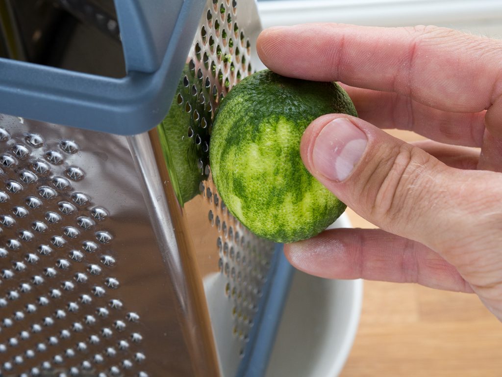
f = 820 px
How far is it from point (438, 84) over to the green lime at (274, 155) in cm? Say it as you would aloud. eight centimetres
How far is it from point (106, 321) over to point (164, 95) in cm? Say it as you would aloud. ten centimetres
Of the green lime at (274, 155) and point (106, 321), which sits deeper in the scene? point (106, 321)
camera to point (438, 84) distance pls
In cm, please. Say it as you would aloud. twenty-eight centimetres
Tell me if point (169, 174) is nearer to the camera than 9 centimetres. no
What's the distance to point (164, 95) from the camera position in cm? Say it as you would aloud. twenty-one centimetres
